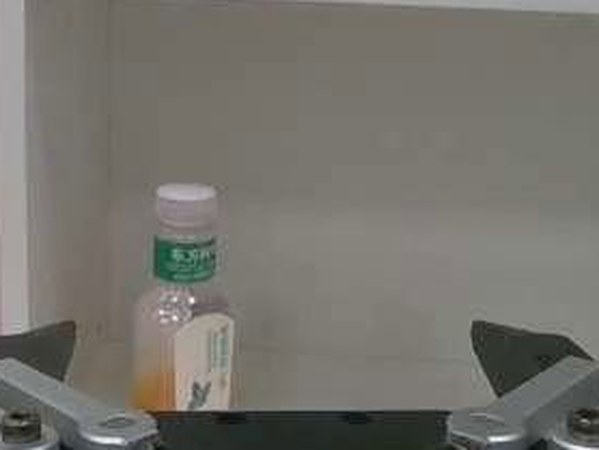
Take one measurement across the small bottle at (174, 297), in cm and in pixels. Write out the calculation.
Real span ~ 5.2 cm
Opposite edges: (143, 297), (223, 299)
Apparent span = sqrt((223 - 143)**2 + (299 - 297)**2) = 80 px
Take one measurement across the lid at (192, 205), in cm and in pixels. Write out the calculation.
Real span ~ 3.8 cm
Opposite edges: (156, 205), (216, 205)
Apparent span = 216 - 156 = 60 px
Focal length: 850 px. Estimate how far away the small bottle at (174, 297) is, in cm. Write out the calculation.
Depth = focal length * real span / apparent span = 850 * 5.2 / 80 = 55.2 cm
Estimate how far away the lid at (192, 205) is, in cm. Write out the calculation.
Depth = focal length * real span / apparent span = 850 * 3.8 / 60 = 53.8 cm
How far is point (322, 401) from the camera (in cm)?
69.8
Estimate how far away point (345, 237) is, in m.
0.761
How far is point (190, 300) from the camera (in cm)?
54.4
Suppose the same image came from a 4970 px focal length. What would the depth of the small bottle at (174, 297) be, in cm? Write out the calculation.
Depth = focal length * real span / apparent span = 4970 * 5.2 / 80 = 323.1 cm
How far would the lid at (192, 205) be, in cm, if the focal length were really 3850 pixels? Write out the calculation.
Depth = focal length * real span / apparent span = 3850 * 3.8 / 60 = 243.8 cm
